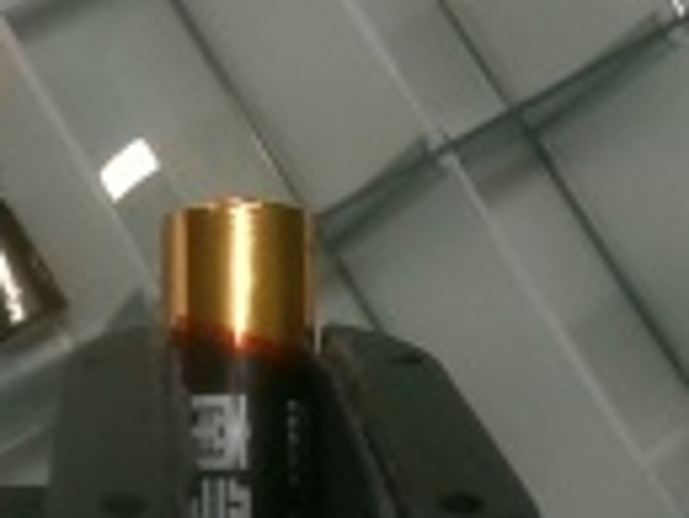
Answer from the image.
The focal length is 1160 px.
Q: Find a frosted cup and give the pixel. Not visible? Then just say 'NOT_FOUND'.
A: NOT_FOUND
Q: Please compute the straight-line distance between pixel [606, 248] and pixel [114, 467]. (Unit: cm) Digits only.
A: 16
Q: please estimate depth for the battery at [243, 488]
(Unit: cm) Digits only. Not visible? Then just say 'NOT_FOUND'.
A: 9
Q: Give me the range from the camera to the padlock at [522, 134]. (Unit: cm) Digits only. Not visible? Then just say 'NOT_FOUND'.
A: NOT_FOUND
